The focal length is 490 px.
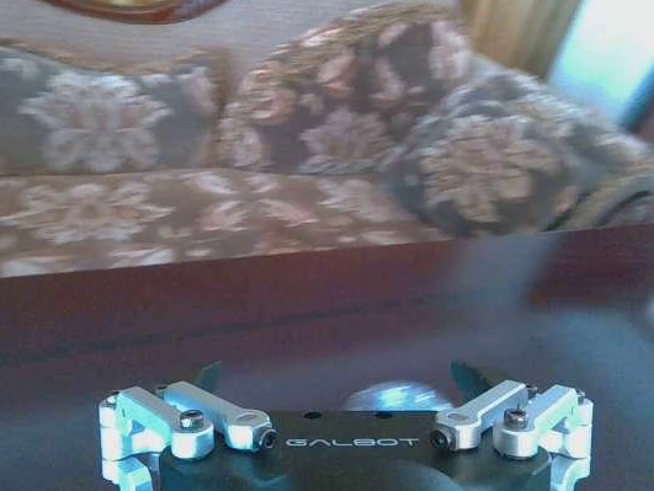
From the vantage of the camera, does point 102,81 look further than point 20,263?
Yes

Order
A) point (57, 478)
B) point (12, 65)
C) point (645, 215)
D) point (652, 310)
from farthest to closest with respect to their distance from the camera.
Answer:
point (645, 215)
point (12, 65)
point (652, 310)
point (57, 478)

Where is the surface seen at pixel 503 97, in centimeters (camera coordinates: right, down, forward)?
(49.2, -41.4, 137.9)

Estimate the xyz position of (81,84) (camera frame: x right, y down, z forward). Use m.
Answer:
(-0.567, -0.373, 1.107)

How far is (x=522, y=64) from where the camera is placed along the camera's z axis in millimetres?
2574

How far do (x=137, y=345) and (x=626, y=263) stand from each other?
496 millimetres

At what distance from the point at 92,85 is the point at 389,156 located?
792 millimetres

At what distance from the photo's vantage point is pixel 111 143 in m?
1.144

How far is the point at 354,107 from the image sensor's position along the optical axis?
134.9cm

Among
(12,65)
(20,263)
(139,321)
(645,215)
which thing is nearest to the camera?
(139,321)

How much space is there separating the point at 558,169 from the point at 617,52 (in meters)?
1.170

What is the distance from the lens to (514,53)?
255.0 centimetres

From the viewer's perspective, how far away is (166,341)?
31.3 centimetres

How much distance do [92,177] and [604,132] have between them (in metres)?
1.236

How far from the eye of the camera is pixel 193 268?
1.227 feet

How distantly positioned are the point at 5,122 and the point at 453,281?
1035 millimetres

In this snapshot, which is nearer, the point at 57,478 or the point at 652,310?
the point at 57,478

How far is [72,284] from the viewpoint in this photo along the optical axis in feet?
1.102

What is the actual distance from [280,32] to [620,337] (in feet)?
4.071

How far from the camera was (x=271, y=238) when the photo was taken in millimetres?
1084

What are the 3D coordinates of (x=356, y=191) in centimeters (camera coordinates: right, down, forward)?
(8.0, -14.9, 134.8)

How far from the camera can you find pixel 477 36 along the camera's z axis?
89.79 inches
